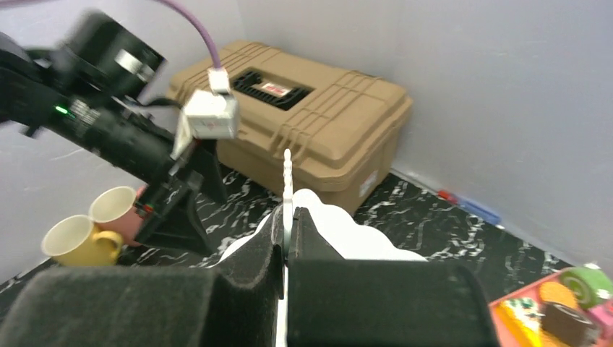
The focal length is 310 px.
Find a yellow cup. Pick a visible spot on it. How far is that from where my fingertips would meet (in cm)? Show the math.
Where the fingertips would meet: at (290, 213), depth ~ 14.9 cm
Yellow cup: at (72, 242), depth ~ 54.9 cm
Ahead = object depth - fingertip depth = 54.9 - 14.9 = 40.0 cm
Right of the fingertips ~ -40.8 cm
Down from the fingertips ~ 9.9 cm
Distance = sqrt(ahead**2 + right**2 + down**2) = sqrt(40.0**2 + (-40.8)**2 + 9.9**2) = 58.0 cm
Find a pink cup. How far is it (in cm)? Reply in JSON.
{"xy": [119, 207], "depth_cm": 58.9}
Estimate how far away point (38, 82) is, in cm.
24.1
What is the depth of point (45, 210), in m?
0.624
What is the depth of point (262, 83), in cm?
60.6
